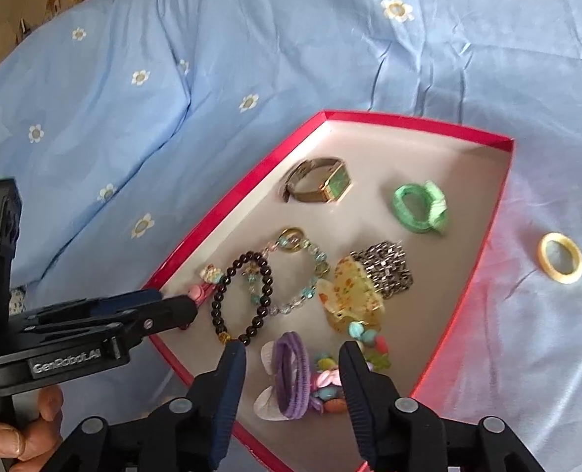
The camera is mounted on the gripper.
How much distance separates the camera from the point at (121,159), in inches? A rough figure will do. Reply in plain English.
The point at (121,159) has a depth from the camera of 23 in.

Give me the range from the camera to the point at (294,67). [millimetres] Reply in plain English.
From the viewpoint of this photo, the point at (294,67) is 489 mm away.

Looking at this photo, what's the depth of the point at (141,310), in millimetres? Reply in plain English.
The point at (141,310) lies at roughly 152 mm from the camera.

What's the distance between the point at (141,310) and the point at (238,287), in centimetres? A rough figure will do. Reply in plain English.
The point at (238,287) lies at a distance from the point at (141,310) of about 9 cm.

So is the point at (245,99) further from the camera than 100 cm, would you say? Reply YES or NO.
NO

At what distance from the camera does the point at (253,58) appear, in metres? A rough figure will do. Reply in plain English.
Looking through the camera, the point at (253,58) is about 0.54 m away.

